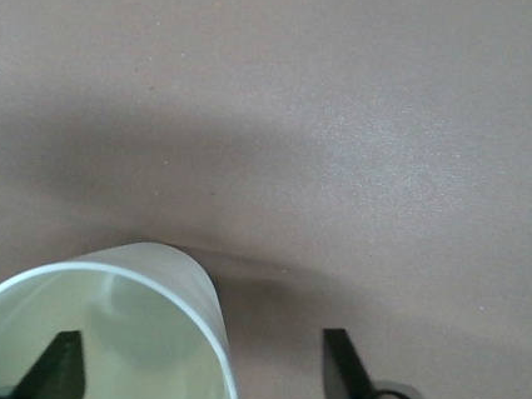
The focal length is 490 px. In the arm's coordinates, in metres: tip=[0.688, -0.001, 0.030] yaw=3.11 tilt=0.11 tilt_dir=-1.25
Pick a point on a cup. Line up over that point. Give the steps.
Cup: pixel (140, 302)
Going straight down, the gripper lands at: (210, 312)
Offset right in the image ≈ -0.028 m
Offset up in the image ≈ 0.004 m
Image right, in the arm's axes = (cos(yaw), sin(yaw)) = (cos(3.11), sin(3.11)) = (-1.000, 0.032)
Image up, in the arm's axes = (-sin(yaw), cos(yaw)) = (-0.032, -1.000)
Move = offset right × image right + offset up × image up = -0.028 × (-1.000, 0.032) + 0.004 × (-0.032, -1.000) = (0.028, -0.005) m
Target = tip + move = (0.688, -0.001) + (0.028, -0.005) = (0.716, -0.006) m
Distance to move = √(0.028² + (-0.005)²) = 0.028 m
Lined up before moving (within 0.02 m)? 0.028 ≥ 0.02, so no
